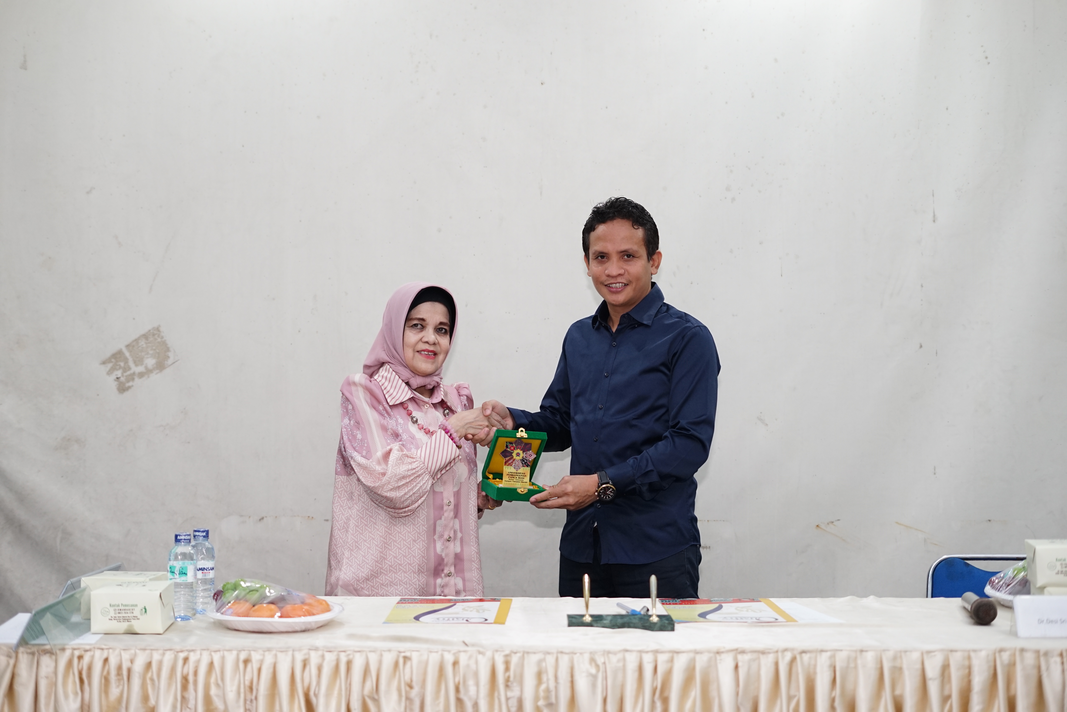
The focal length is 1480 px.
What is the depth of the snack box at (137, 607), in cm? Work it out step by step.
Opposite edges: (90, 607), (173, 607)
Real size: about 16.4 cm
Size in the image = 173 - 90 = 83 px
Distance from the camera = focal length * real size / size in the image = 1480 * 16.4 / 83 = 292.4 cm
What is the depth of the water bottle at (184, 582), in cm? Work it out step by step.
Opposite edges: (182, 532), (182, 620)
Real size: about 18.0 cm
Size in the image = 620 - 532 = 88 px
Distance from the camera = focal length * real size / size in the image = 1480 * 18.0 / 88 = 302.7 cm
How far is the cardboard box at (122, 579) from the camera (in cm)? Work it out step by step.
Opposite edges: (81, 615), (168, 574)
Real size: about 20.0 cm
Size in the image = sqrt((168 - 81)^2 + (615 - 574)^2) = 96 px
Distance from the camera = focal length * real size / size in the image = 1480 * 20.0 / 96 = 308.3 cm
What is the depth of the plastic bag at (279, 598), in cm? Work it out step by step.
Opposite edges: (213, 598), (327, 602)
Real size: about 22.9 cm
Size in the image = sqrt((327 - 213)^2 + (602 - 598)^2) = 114 px
Distance from the camera = focal length * real size / size in the image = 1480 * 22.9 / 114 = 297.3 cm
